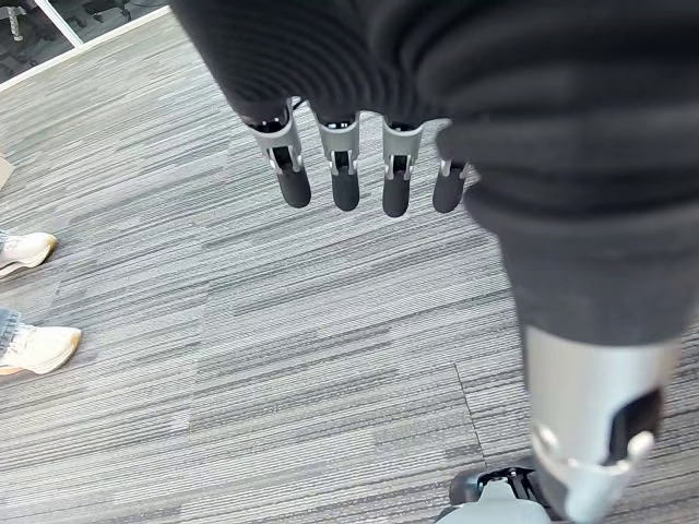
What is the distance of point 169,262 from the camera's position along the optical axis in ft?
2.86

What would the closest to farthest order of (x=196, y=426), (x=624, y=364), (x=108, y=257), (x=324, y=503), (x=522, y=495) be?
(x=624, y=364) → (x=522, y=495) → (x=324, y=503) → (x=196, y=426) → (x=108, y=257)

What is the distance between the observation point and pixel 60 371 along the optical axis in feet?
2.59

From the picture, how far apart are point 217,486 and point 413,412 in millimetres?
340

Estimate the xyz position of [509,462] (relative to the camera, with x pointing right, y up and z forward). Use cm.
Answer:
(20.8, -24.8, 46.9)

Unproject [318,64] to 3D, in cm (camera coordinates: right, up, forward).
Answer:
(-0.8, 4.7, 7.5)

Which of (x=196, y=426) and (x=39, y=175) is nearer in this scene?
(x=196, y=426)

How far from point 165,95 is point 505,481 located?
5.443 ft

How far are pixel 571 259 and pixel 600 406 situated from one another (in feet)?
0.11

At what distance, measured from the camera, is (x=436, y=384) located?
0.54m

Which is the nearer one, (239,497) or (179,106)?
(239,497)

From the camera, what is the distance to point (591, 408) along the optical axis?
0.07 metres

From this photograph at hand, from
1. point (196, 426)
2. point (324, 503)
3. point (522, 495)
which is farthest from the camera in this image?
point (196, 426)

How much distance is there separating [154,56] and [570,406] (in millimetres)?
2136

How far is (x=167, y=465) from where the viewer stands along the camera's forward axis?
59.9cm

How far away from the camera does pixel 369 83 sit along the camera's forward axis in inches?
3.07

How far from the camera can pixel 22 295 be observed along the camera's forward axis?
3.207 feet

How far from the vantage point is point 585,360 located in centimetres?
6.9

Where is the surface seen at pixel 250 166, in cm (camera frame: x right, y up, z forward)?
(-30.7, 33.3, 98.8)

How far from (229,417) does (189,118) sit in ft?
3.56

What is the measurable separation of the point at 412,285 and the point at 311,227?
0.30 meters

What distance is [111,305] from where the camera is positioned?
85.1cm

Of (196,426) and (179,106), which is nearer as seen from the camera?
(196,426)
